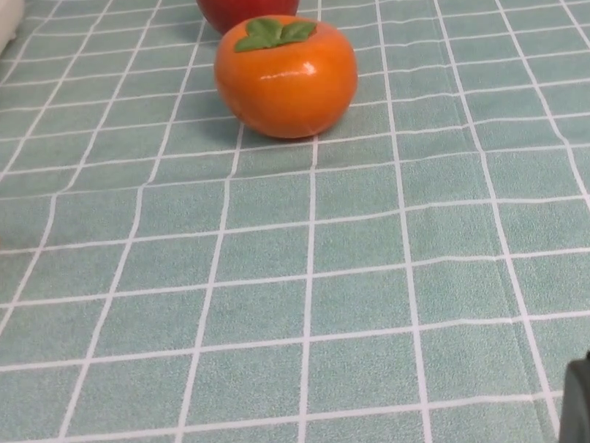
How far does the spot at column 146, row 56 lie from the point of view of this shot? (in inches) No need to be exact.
From where the picture was taken, the spot at column 146, row 56 is about 21in away.
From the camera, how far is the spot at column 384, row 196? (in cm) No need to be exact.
The camera sees the spot at column 384, row 196 at a depth of 35cm.
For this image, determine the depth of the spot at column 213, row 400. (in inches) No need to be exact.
The depth of the spot at column 213, row 400 is 11in.
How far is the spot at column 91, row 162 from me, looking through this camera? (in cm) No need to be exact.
The spot at column 91, row 162 lies at roughly 42cm from the camera.
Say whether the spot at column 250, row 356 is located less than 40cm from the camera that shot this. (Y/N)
Y
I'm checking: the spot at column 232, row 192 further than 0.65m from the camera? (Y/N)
N
